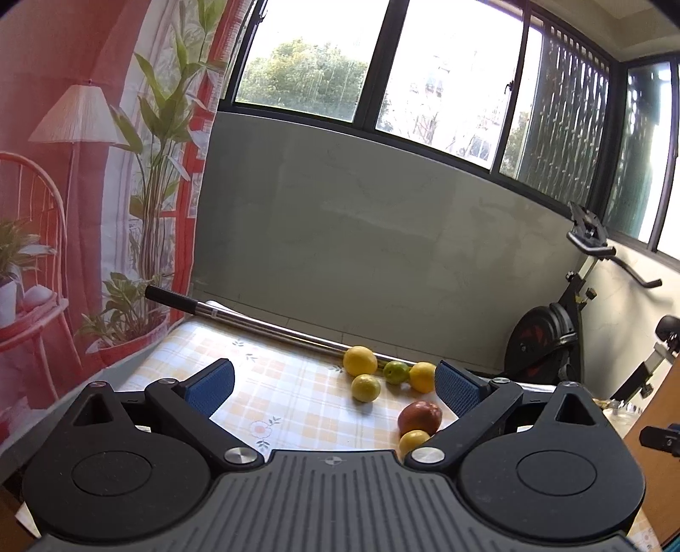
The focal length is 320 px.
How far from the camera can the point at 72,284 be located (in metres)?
0.559

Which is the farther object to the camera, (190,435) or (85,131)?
(85,131)

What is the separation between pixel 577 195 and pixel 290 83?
1.860 metres

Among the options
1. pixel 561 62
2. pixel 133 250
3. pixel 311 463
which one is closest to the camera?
pixel 311 463

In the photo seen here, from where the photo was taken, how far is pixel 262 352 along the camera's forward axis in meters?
0.560

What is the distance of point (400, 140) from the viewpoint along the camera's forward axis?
1482mm

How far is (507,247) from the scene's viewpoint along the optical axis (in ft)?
4.840

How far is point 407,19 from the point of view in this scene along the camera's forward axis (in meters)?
1.242

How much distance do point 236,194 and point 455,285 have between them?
121.5 centimetres

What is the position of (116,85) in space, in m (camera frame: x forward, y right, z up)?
(0.463, -0.475, 0.441)

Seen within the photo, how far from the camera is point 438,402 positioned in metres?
0.549

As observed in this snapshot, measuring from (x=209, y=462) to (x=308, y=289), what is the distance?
1.596 metres

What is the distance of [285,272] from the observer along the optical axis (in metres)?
1.635

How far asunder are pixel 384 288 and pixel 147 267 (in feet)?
3.721

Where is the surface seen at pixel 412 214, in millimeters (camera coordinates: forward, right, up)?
(1477, 378, 352)

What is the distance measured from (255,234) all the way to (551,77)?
203.6 cm

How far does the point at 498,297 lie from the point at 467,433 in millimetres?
1722

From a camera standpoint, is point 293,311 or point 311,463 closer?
point 311,463

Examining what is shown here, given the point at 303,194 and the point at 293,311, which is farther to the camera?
the point at 293,311

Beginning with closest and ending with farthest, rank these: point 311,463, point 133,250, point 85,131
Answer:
point 311,463 < point 85,131 < point 133,250

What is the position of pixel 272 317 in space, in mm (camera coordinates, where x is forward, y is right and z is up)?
(1667, -329, -164)

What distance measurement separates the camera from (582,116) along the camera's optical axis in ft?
4.377

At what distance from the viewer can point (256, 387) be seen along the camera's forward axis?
469 mm
